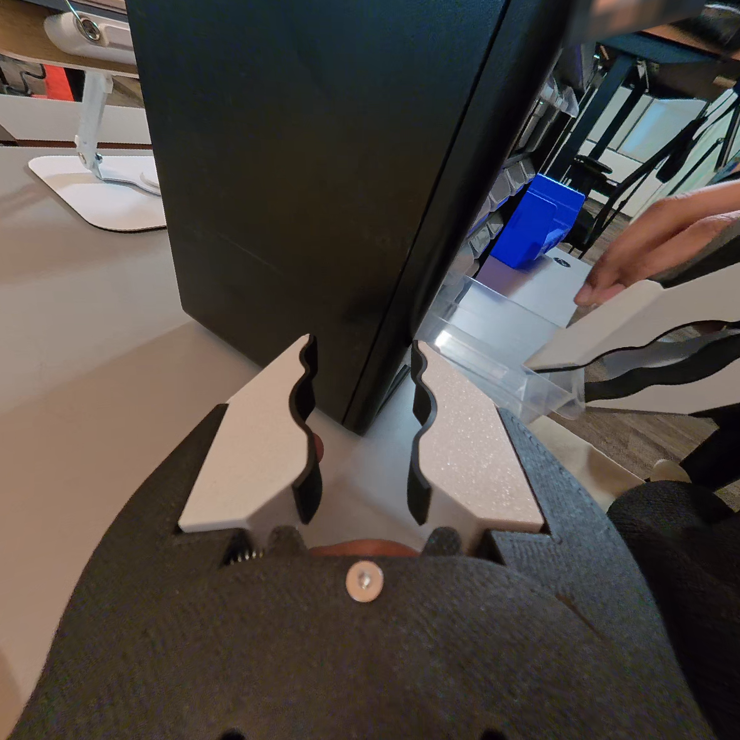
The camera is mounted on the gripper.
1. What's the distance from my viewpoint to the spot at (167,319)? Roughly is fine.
9 inches.
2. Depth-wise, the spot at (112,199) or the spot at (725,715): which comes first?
The spot at (725,715).
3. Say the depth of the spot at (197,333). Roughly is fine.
9 inches.
